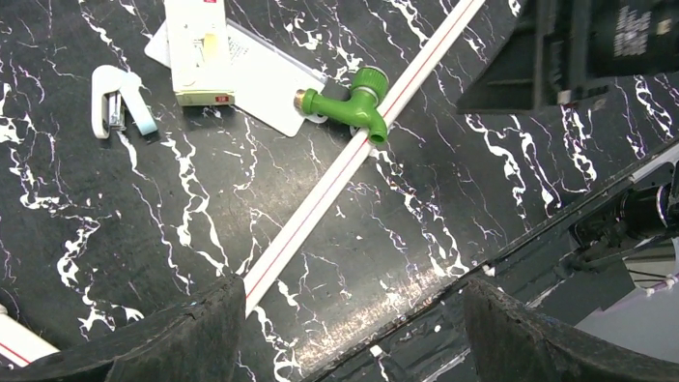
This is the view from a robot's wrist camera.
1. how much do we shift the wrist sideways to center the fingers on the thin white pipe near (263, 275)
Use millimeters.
left: 91 mm
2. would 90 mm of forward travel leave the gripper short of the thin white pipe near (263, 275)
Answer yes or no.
yes
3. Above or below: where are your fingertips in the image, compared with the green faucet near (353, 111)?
below
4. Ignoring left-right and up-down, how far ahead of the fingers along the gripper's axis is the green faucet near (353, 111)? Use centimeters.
29.3 cm
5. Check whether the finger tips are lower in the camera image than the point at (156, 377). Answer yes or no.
no
